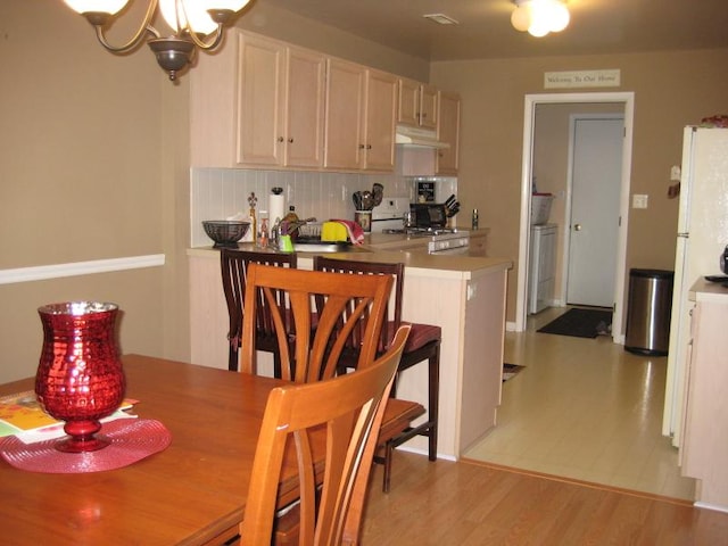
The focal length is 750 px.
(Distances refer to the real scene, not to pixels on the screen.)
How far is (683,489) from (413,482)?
1.14m

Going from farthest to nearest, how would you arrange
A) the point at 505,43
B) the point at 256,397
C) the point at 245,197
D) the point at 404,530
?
the point at 505,43 > the point at 245,197 > the point at 404,530 > the point at 256,397

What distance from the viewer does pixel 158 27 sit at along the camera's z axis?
3.89 metres

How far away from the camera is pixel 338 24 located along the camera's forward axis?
5.19 meters

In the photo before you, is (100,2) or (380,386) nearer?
(380,386)

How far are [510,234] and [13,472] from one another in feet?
18.8

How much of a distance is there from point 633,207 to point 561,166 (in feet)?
6.02

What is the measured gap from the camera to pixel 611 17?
4840mm

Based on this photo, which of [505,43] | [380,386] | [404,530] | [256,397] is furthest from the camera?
[505,43]

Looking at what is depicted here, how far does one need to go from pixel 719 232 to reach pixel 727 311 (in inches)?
26.4

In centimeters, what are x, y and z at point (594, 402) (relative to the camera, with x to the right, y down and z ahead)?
(139, 78, 452)

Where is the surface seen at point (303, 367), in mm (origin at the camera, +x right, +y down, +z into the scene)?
(-174, 272, 2154)

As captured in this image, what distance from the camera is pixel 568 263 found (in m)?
8.06

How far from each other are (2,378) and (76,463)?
2094 millimetres

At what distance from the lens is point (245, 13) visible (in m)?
4.44

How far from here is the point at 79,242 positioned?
137 inches

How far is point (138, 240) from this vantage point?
382cm

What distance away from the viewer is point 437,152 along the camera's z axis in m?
6.25

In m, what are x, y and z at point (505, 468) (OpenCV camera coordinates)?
(0.64, 0.88, 3.40)

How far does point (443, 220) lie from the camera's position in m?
6.46

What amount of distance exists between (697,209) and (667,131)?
280cm

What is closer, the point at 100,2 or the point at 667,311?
the point at 100,2

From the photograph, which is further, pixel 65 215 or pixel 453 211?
pixel 453 211
